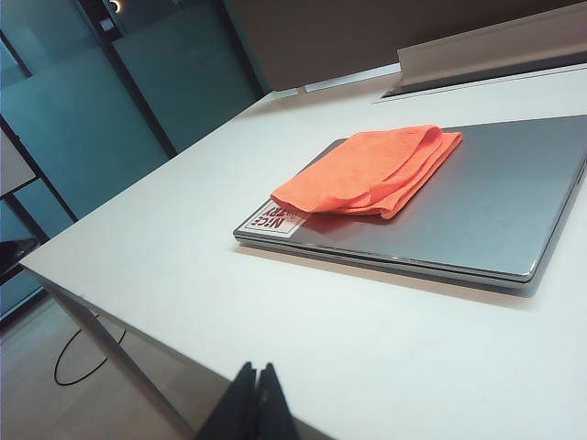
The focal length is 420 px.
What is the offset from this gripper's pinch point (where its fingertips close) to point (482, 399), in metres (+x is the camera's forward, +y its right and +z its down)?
(0.133, 0.109, 0.061)

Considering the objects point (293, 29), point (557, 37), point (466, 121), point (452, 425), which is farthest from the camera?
point (293, 29)

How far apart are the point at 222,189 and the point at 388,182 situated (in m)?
0.36

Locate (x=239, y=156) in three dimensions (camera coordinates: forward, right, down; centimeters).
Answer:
(81.5, -11.5, -12.2)

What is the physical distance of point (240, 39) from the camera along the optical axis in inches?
146.64

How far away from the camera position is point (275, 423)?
79 mm

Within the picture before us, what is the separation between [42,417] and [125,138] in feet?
6.78

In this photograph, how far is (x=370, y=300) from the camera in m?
0.33

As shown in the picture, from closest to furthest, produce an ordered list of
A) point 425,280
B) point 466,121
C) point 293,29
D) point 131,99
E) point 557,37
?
point 425,280 < point 466,121 < point 557,37 < point 293,29 < point 131,99

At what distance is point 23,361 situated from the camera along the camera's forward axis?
6.711 ft

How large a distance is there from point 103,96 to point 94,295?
2874mm

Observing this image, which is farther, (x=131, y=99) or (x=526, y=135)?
(x=131, y=99)

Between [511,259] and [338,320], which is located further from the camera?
[338,320]

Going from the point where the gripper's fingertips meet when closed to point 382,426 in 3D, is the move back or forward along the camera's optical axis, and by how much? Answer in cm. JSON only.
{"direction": "forward", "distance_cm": 14.3}

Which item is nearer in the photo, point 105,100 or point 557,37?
point 557,37

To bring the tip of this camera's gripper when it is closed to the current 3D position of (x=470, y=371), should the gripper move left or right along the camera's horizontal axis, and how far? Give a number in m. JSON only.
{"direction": "right", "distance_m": 0.109}

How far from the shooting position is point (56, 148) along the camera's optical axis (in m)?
2.80

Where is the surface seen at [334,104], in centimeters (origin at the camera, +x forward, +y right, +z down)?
(85.6, 7.3, -23.4)

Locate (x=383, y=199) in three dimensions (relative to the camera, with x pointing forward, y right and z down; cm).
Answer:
(38.7, 7.9, -1.8)

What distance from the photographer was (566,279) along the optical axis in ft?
0.90

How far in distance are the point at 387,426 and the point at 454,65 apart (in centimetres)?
66.1

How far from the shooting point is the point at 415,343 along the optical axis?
278 millimetres

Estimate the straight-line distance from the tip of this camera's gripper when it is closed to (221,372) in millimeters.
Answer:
250

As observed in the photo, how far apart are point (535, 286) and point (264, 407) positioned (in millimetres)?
255

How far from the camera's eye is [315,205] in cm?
41.5

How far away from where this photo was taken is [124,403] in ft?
4.88

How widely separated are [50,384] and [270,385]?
2102 millimetres
